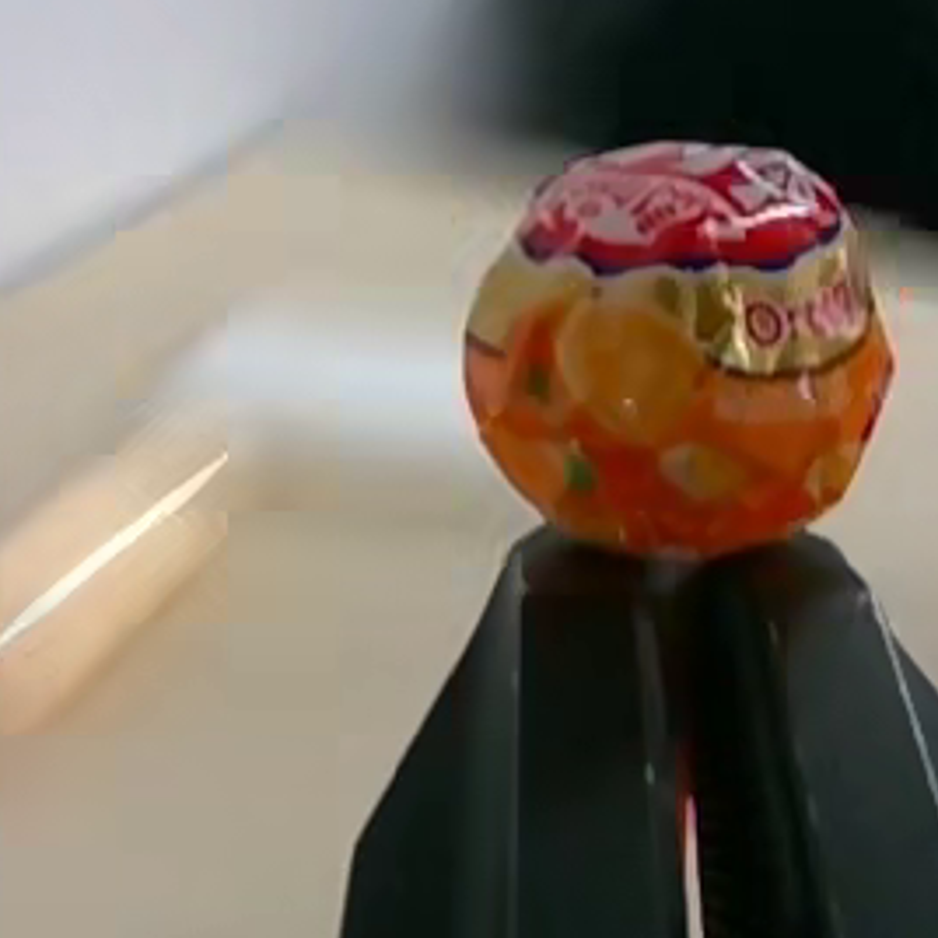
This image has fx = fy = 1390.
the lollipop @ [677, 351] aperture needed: 2.6 cm
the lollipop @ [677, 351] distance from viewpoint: 8.0 cm
